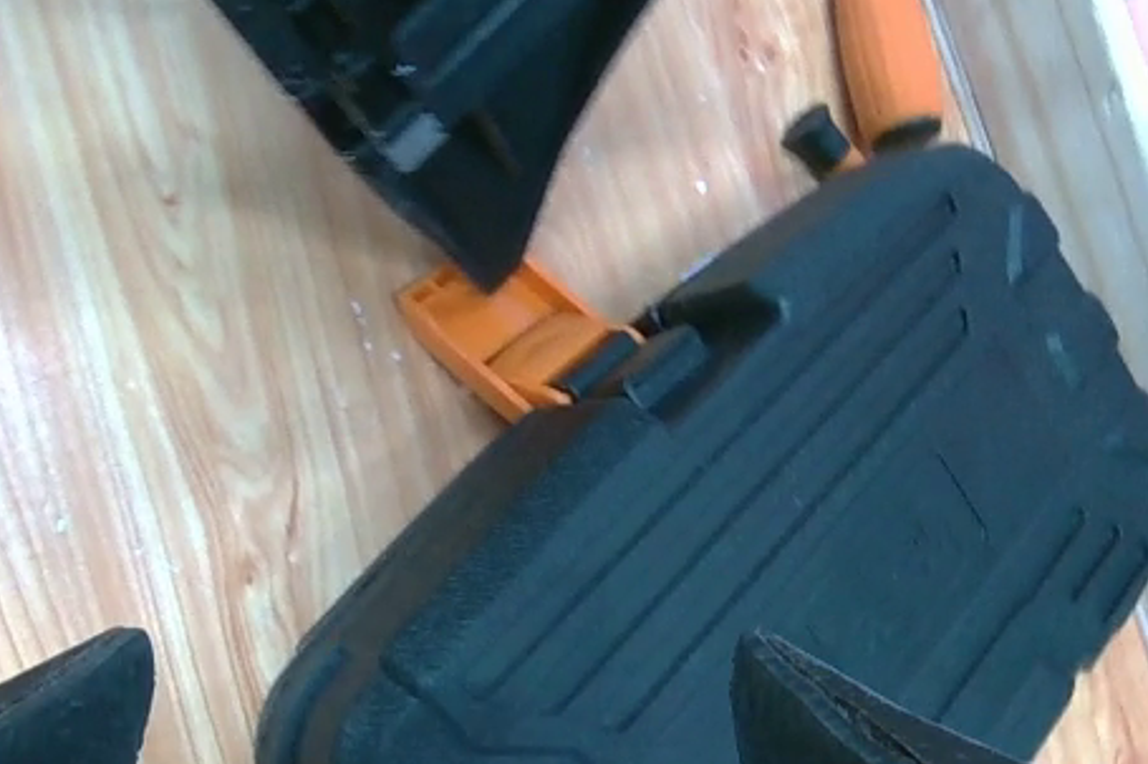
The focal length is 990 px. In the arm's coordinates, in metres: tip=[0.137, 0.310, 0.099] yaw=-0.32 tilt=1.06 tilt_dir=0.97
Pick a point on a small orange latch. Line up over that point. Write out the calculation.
Small orange latch: pixel (505, 344)
Spot straight below the gripper: (382, 656)
Offset right in the picture ≈ 0.052 m
Offset up in the picture ≈ 0.078 m
Picture right, in the arm's axes = (cos(yaw), sin(yaw)) = (cos(-0.32), sin(-0.32)) = (0.949, -0.315)
Picture up, in the arm's axes = (-sin(yaw), cos(yaw)) = (0.315, 0.949)
Move = offset right × picture right + offset up × picture up = 0.052 × (0.949, -0.315) + 0.078 × (0.315, 0.949) = (0.074, 0.058) m
Target = tip + move = (0.137, 0.310) + (0.074, 0.058) = (0.211, 0.368) m
Distance to move = √(0.074² + 0.058²) = 0.094 m
Lined up to begin with (within 0.02 m)? 0.094 ≥ 0.02, so no
